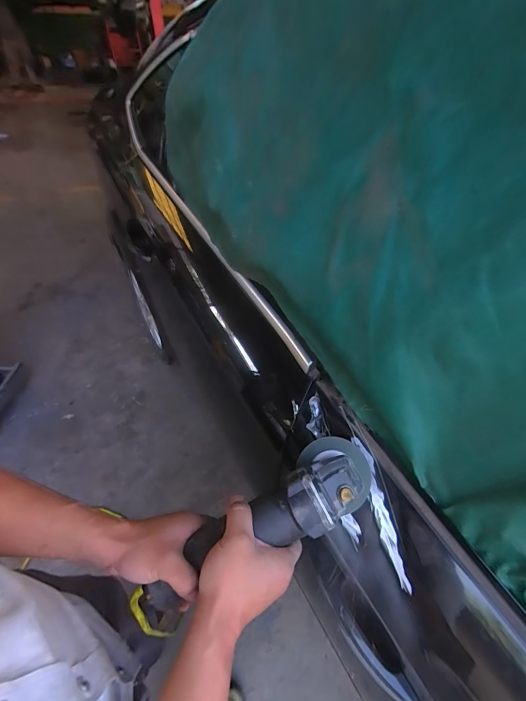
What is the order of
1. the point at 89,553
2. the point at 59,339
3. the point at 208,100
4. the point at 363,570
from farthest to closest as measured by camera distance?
1. the point at 59,339
2. the point at 208,100
3. the point at 363,570
4. the point at 89,553

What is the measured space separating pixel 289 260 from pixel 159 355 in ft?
4.418

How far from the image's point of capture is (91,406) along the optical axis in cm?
156.9

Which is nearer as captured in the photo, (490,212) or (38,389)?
(490,212)

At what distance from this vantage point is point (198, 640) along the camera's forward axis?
280 millimetres

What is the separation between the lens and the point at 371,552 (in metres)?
0.408

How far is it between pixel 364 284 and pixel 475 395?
0.539ft

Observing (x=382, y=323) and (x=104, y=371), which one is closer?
(x=382, y=323)

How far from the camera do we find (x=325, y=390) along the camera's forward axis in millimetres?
497

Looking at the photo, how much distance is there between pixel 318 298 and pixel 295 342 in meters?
0.124

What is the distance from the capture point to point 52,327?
184.1 centimetres

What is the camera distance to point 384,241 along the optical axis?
1.212 ft

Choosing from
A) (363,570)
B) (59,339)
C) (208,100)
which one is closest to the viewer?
(363,570)

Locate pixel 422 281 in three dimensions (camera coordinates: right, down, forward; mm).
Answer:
(164, -71, 339)

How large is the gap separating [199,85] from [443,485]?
2.472ft

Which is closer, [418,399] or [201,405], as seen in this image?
[418,399]

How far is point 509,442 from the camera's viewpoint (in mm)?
322

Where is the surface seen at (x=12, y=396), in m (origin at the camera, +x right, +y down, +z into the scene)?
(-1.172, 0.216, 1.542)

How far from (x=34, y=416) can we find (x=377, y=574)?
164.0cm

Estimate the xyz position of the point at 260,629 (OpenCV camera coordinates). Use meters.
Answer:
(-0.008, 0.861, 1.019)

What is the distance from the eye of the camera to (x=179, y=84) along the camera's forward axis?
0.663 meters

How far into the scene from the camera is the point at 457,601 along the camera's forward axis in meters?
0.648

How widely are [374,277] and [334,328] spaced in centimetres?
7.8
